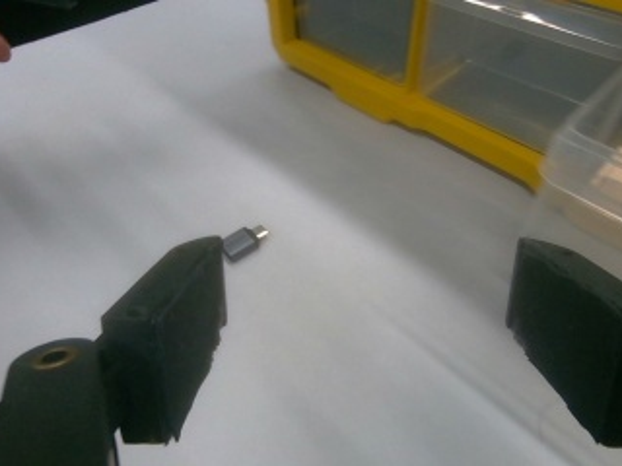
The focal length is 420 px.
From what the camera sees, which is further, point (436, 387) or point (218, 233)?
point (218, 233)

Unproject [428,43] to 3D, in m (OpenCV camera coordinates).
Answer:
(0.074, -0.119, 0.260)

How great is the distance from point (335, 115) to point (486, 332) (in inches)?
7.61

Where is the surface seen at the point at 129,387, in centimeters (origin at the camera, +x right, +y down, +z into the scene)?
(-2.8, 2.4, 6.6)

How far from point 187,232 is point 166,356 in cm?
19.2

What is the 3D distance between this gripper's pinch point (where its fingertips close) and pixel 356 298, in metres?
0.11

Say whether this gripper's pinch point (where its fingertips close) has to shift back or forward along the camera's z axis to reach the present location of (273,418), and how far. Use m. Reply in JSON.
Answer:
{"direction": "forward", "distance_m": 0.068}

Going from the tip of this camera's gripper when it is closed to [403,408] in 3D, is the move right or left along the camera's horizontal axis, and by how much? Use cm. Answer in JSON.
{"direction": "right", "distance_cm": 2.6}

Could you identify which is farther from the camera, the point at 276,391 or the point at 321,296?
the point at 321,296

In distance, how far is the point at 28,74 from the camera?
377 mm

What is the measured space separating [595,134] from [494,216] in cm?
9.1

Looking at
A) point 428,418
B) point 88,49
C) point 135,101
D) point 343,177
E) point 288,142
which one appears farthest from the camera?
point 88,49

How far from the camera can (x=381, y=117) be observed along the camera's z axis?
0.31 m

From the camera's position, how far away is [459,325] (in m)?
0.20

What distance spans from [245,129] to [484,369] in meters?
0.23

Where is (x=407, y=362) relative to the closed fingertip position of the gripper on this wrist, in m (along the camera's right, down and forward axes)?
(0.031, 0.053, 0.081)

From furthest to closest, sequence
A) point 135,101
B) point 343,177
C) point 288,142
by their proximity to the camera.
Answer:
point 135,101 → point 288,142 → point 343,177

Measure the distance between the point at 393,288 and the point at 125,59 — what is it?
1.082 ft

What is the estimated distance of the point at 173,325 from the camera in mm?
69

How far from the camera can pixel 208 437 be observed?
17.7 centimetres

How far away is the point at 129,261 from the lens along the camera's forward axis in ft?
0.79

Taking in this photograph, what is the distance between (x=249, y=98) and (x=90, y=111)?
0.410 feet

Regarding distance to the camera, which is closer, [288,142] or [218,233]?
[218,233]

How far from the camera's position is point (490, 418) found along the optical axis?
0.572 feet

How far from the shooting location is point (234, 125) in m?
0.32

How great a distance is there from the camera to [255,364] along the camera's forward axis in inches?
7.72

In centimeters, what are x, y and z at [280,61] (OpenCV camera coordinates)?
(-2.6, -15.2, 37.4)
